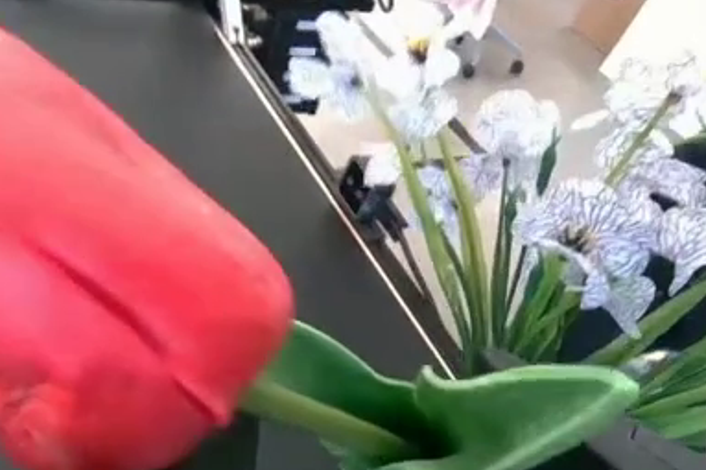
### How far are the fingers' ends from the bloom at 94,270?
(1) 3.8 centimetres (2) 10.6 centimetres (3) 6.3 centimetres (4) 17.8 centimetres
3

### From the end effector's own viewpoint, up or down to point at the red tulip at 41,253?
(1) down (2) up
2

### how far left or right do the fingers have to go to be in line with the red tulip at 41,253
(1) 3.7 centimetres right (2) 3.7 centimetres left
2

### Right or left: which way to slide the gripper toward the green leaf at 518,421?
(1) left (2) right
2

### I want to know how far the red tulip at 41,253 is from the camera.
(1) 8.9 centimetres (2) 5.8 centimetres
2

### From where this photo was taken, how far away is the green leaf at 518,421?
(1) 19.5 centimetres (2) 31.0 centimetres (3) 7.7 centimetres (4) 12.3 centimetres
3

